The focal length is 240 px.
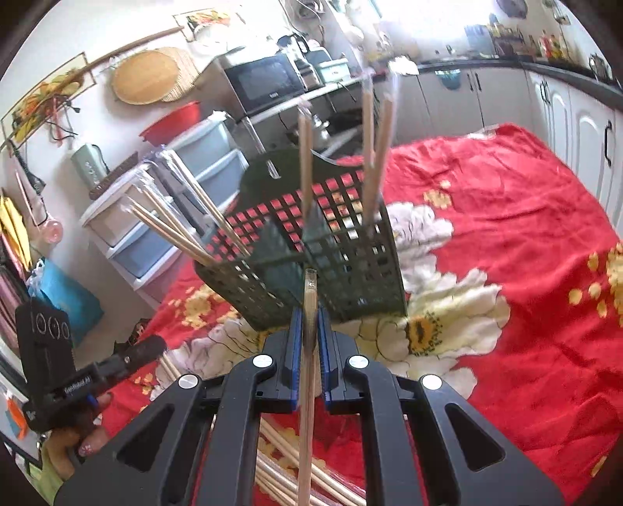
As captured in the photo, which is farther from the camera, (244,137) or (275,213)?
(244,137)

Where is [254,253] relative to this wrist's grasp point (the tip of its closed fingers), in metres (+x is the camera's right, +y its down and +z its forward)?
(-0.047, -0.039, 0.067)

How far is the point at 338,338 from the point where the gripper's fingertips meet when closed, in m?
0.034

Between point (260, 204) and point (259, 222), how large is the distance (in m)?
0.022

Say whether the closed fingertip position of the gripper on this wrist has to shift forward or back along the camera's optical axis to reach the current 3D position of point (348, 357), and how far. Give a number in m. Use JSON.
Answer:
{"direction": "back", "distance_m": 0.046}

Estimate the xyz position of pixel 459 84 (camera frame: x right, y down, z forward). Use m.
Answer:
(0.999, -1.147, 1.040)

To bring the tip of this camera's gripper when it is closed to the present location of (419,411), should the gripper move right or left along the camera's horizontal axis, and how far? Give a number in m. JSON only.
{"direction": "right", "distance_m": 0.035}

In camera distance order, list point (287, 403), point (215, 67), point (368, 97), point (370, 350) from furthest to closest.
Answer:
point (215, 67)
point (370, 350)
point (368, 97)
point (287, 403)

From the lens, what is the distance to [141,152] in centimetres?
88.3

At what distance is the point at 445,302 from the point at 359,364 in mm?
146

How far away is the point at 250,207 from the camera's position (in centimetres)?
24.2

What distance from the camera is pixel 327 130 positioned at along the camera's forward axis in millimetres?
1546

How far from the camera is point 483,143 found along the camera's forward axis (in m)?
0.349

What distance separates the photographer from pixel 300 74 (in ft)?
3.602

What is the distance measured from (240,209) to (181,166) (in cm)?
8.4

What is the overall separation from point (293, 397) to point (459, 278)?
198 mm

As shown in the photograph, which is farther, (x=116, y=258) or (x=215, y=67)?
(x=215, y=67)

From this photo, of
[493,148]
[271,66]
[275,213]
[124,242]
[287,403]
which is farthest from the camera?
[271,66]

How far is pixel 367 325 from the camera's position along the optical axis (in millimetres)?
206

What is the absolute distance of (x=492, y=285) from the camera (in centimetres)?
16.7

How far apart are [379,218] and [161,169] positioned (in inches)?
35.63

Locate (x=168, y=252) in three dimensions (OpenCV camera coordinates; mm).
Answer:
(-549, -17, 818)

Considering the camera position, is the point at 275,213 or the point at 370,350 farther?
the point at 275,213

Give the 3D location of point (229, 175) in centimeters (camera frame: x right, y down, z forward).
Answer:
(-33.9, -34.3, 93.7)

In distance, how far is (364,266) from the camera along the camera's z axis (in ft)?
0.587

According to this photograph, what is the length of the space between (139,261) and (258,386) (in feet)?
2.998

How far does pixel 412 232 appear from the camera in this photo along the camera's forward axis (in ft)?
0.889
